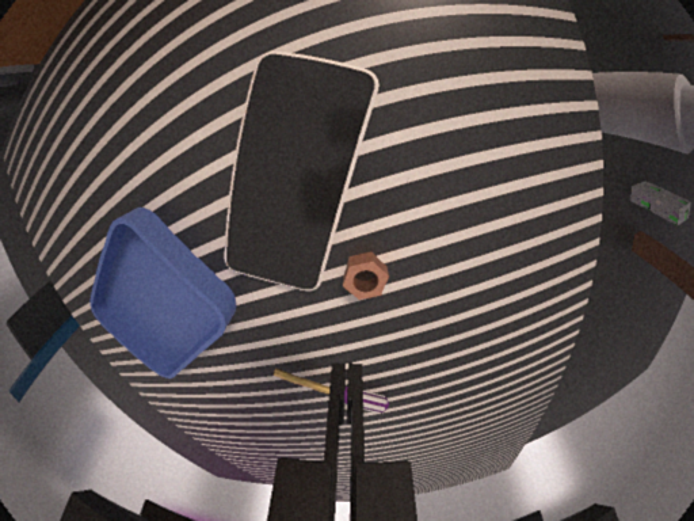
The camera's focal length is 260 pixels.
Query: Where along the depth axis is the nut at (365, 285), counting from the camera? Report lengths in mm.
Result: around 174 mm
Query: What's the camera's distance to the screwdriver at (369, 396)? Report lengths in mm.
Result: around 230 mm
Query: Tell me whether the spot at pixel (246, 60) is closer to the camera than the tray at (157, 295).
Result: yes
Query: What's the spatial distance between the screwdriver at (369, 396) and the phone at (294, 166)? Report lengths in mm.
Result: around 213 mm
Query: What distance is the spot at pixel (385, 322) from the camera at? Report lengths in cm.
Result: around 19.7 cm
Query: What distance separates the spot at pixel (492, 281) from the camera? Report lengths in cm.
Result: around 17.9 cm
